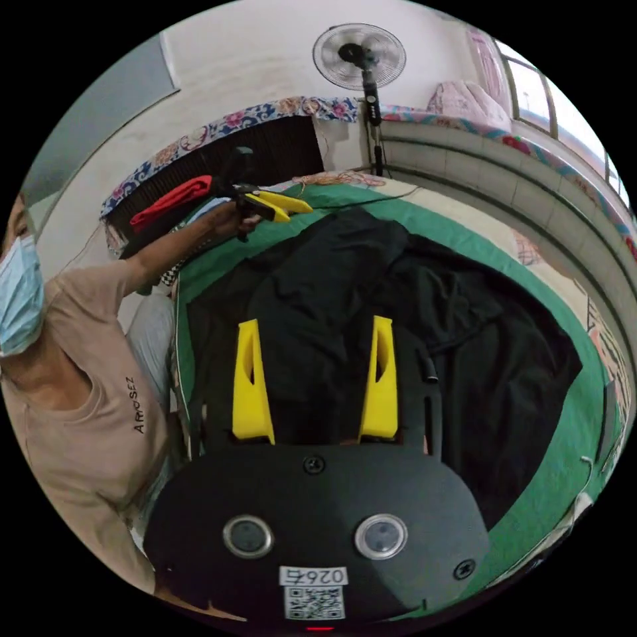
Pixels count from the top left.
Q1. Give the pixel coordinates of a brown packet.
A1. Brown packet not visible

